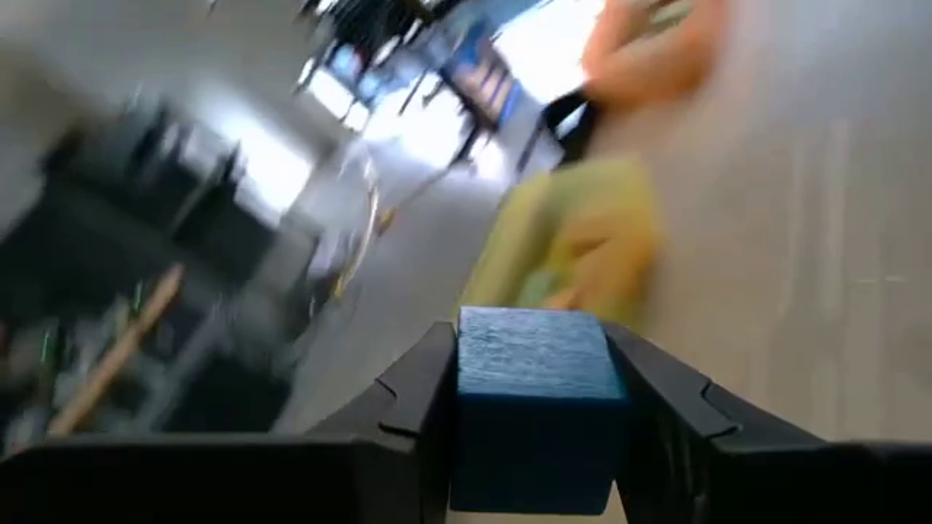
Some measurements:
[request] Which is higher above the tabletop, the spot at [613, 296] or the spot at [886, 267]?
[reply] The spot at [613, 296] is higher.
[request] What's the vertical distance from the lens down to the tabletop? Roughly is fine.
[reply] The camera is at 28 centimetres.
